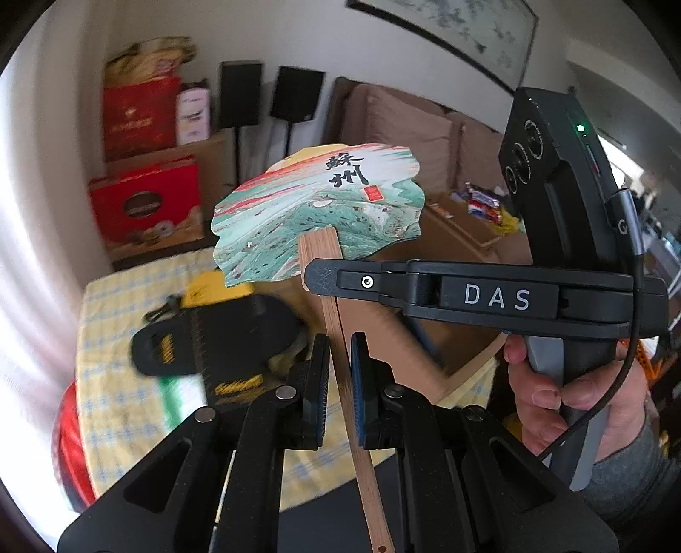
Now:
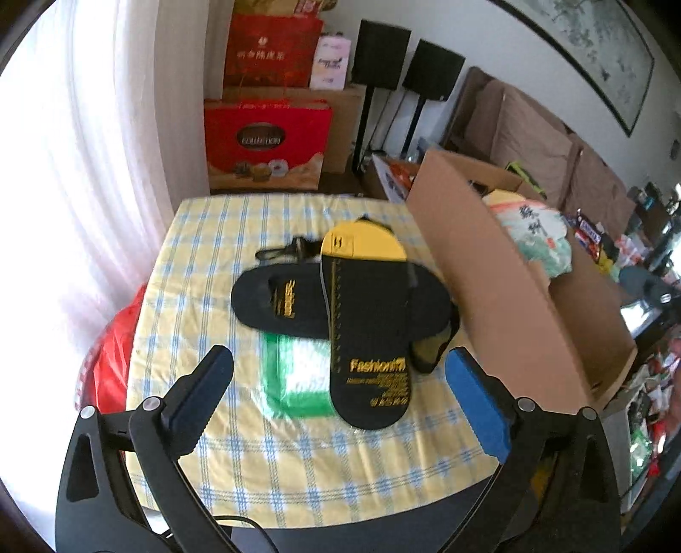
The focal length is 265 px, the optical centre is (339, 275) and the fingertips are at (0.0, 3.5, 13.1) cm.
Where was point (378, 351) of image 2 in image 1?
[238, 373]
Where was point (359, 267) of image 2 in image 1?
[215, 309]
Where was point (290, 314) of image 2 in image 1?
[169, 360]
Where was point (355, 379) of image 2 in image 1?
[221, 400]
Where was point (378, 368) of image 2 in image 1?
[238, 387]
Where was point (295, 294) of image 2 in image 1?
[173, 343]
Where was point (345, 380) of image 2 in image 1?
[215, 402]
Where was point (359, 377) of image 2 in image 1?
[224, 398]
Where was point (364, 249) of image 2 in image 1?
[216, 294]
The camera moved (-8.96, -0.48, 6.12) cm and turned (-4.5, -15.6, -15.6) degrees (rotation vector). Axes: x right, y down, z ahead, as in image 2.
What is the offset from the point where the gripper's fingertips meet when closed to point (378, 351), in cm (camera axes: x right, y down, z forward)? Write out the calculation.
Match in image 1: (238, 373)
Lens distortion: too large to triangulate
Estimated depth ≈ 21.7 cm
Right of the camera ≈ 3.4 cm
Down from the camera ≈ 6.5 cm
From the fingertips = (right, down, depth) − fingertips = (3.4, 6.5, 21.7) − (0.0, 3.5, 13.1) = (3.4, 3.0, 8.6) cm
Between the fingers? no
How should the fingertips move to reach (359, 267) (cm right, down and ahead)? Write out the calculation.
Match in image 1: (215, 309)
Lens distortion: too large to triangulate
Estimated depth ≈ 26.2 cm
Right of the camera = (x − centre x) × depth / focal length = (359 − 339) × 26.2 / 265 = 2.0 cm
Down from the camera = (y − centre y) × depth / focal length = (267 − 275) × 26.2 / 265 = -0.8 cm
From the fingertips = (right, down, depth) − fingertips = (2.0, -0.8, 26.2) − (0.0, 3.5, 13.1) = (2.0, -4.3, 13.1) cm
Between the fingers? no
